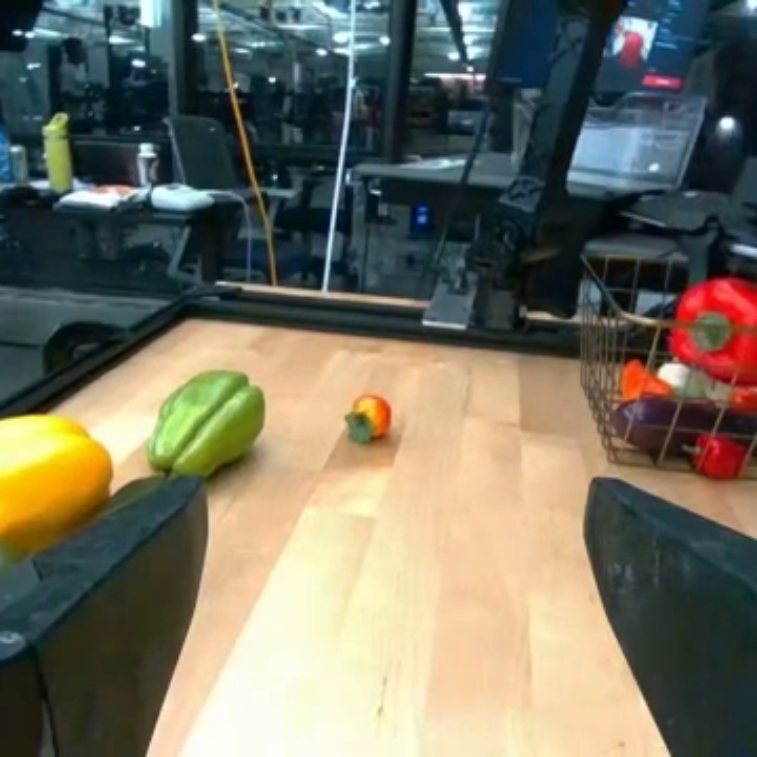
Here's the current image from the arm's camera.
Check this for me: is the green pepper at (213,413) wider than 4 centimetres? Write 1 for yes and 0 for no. 1
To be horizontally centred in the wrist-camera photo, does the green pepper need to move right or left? Right
